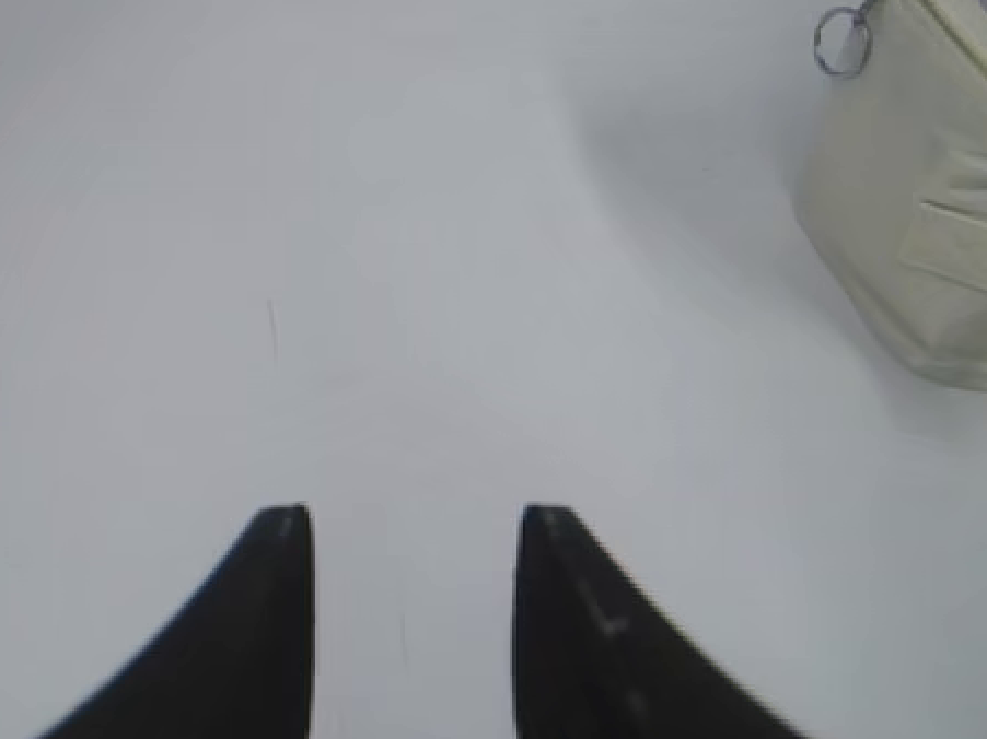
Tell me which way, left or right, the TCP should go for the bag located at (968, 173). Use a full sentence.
In this image, the bag located at (968, 173) sits on the gripper's right.
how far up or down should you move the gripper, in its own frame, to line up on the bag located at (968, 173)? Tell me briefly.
Move the gripper 0.025 m down.
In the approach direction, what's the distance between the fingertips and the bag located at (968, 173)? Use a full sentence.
The forward offset of the bag located at (968, 173) from the gripper's fingertips along the tool axis is 0.280 m.
